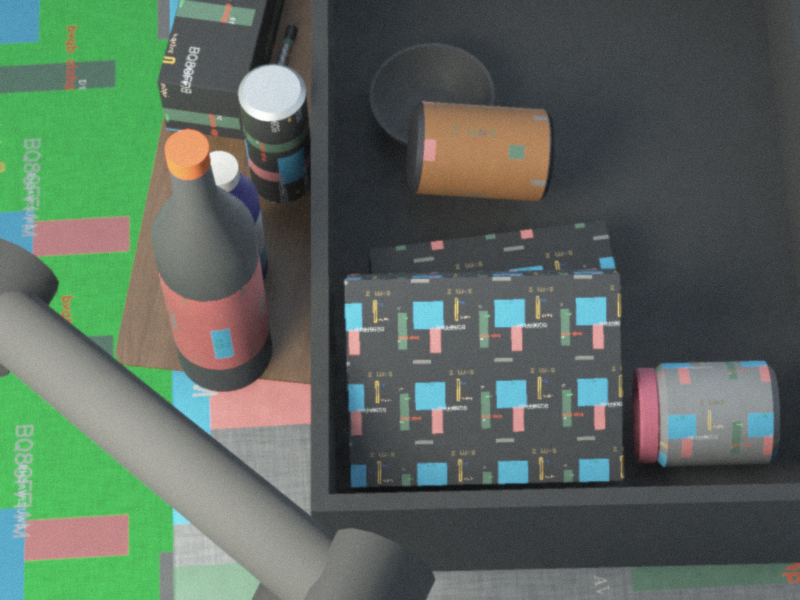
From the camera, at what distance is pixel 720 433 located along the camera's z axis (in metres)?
1.701

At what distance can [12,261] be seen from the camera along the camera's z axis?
1.582 meters

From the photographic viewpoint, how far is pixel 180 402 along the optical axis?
1.803 metres

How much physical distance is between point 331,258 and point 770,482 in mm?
383

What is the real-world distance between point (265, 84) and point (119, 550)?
87.4 centimetres

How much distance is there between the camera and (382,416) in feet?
5.584

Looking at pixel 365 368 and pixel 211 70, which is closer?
pixel 365 368

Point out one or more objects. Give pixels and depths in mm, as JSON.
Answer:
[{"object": "bowl", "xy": [426, 83], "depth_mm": 1930}, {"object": "box", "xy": [484, 377], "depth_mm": 1699}]

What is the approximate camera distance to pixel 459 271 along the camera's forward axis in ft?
5.923

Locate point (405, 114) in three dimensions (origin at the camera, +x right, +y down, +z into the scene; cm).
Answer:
(0.5, -15.7, 191.8)

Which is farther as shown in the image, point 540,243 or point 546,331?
point 540,243

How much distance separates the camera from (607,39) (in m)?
1.955

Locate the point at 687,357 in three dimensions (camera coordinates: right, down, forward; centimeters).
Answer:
(22.9, 4.6, 180.7)

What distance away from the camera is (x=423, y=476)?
5.596 feet

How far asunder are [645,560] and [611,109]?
0.413 metres

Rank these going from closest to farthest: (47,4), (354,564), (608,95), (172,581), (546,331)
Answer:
1. (354,564)
2. (546,331)
3. (608,95)
4. (172,581)
5. (47,4)

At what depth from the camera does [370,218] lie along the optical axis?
1.874 metres

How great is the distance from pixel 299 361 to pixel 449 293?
17.7cm
